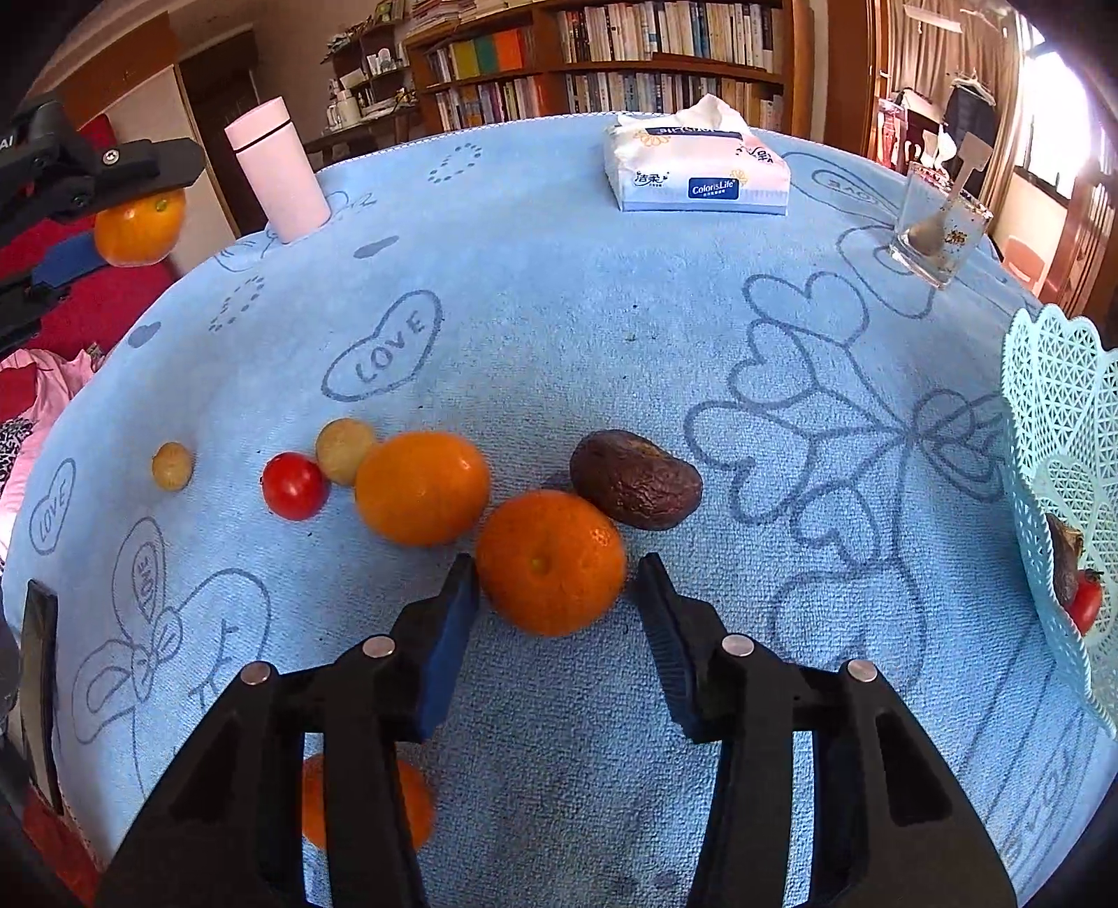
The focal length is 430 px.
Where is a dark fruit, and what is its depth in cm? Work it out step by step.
Pixel: (642, 487)
Opposite edges: (576, 447), (689, 513)
Size in the image = √((689 - 576)² + (513 - 447)²) = 131 px
Actual size ≈ 3.7 cm
Distance from the camera = focal length · actual size / size in the image = 430 · 3.7 / 131 = 12.1 cm
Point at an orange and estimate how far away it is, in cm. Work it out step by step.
Pixel: (549, 553)
Opposite edges: (518, 497), (583, 627)
Size in the image = √((583 - 518)² + (627 - 497)²) = 145 px
Actual size ≈ 3.7 cm
Distance from the camera = focal length · actual size / size in the image = 430 · 3.7 / 145 = 11.0 cm
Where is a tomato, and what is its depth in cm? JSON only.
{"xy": [293, 483], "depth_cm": 13.8}
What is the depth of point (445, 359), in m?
0.190
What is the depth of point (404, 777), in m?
0.083
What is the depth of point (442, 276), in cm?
23.0
